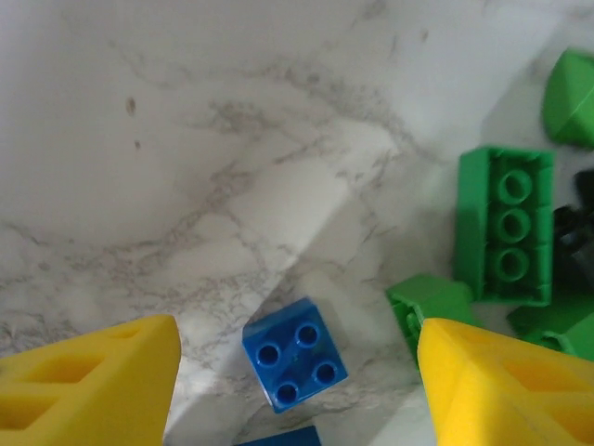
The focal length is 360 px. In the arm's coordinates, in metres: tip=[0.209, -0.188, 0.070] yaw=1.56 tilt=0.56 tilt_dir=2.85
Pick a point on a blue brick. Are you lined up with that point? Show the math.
Blue brick: at (290, 347)
Where the gripper would land: (275, 293)
Gap right in the picture ≈ 0.003 m
Gap up in the picture ≈ -0.017 m
Picture right, in the arm's axes = (cos(yaw), sin(yaw)) = (cos(1.56), sin(1.56)) = (0.011, 1.000)
Picture up, in the arm's axes = (-sin(yaw), cos(yaw)) = (-1.000, 0.011)
Move = gap right × picture right + gap up × picture up = 0.003 × (0.011, 1.000) + (-0.017) × (-1.000, 0.011) = (0.017, 0.003) m
Goal = tip + move = (0.209, -0.188) + (0.017, 0.003) = (0.226, -0.185) m
Distance to move = √(0.017² + 0.003²) = 0.017 m
Lined up (within 0.02 m)? 0.017 < 0.02, so yes
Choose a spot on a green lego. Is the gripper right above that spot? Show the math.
Green lego: at (504, 209)
Where the gripper would land: (275, 293)
Gap right in the picture ≈ 0.093 m
Gap up in the picture ≈ 0.036 m
Picture right, in the arm's axes = (cos(yaw), sin(yaw)) = (cos(1.56), sin(1.56)) = (0.011, 1.000)
Picture up, in the arm's axes = (-sin(yaw), cos(yaw)) = (-1.000, 0.011)
Move = gap right × picture right + gap up × picture up = 0.093 × (0.011, 1.000) + 0.036 × (-1.000, 0.011) = (-0.035, 0.093) m
Goal = tip + move = (0.209, -0.188) + (-0.035, 0.093) = (0.174, -0.095) m
Distance to move = √((-0.035)² + 0.093²) = 0.099 m
Lined up (within 0.02 m)? 0.099 ≥ 0.02, so no
